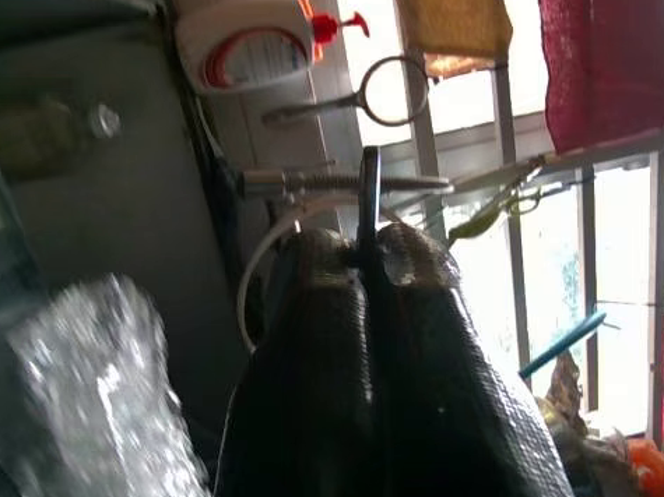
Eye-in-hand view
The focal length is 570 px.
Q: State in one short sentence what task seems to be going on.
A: The gripper seems to be handling a thin, dark object near a window, though the exact task is unclear.
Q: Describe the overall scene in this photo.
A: A dark, textured gripper points toward a cluttered area beside a bright barred window. Around it are a white bottle with a red pump top, a round-framed object with a handle, a ribbed metal rod and hanging yellow and dark red cloths. Crinkled clear plastic is blurred at the lower left.
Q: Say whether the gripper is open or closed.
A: Nearly closed, apparently on a thin object
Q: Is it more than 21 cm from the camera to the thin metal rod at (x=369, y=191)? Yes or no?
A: no
